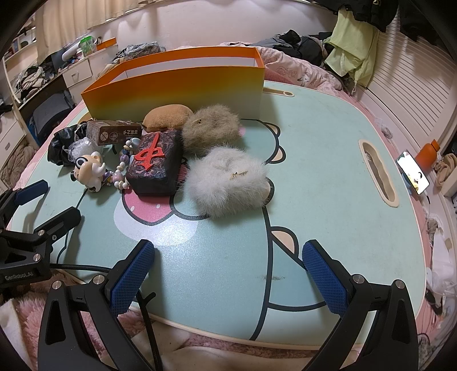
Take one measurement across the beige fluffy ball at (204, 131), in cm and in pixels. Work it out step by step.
Real size: about 5.2 cm
Endpoints: (182, 137), (240, 122)
Apparent size = sqrt((240 - 182)^2 + (137 - 122)^2) = 60 px
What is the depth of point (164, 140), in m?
0.135
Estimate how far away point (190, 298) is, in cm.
9.3
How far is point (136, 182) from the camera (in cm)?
12.0
